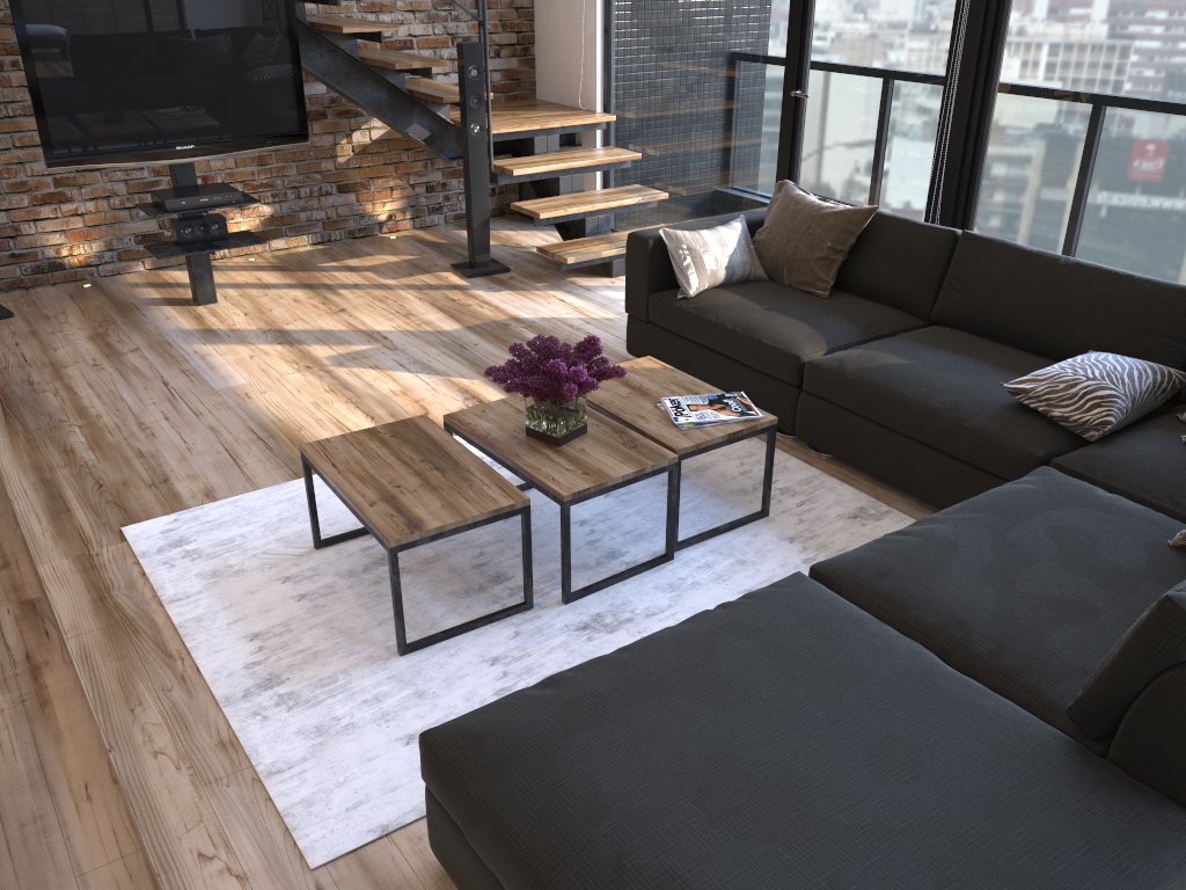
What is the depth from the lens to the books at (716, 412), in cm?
320.6
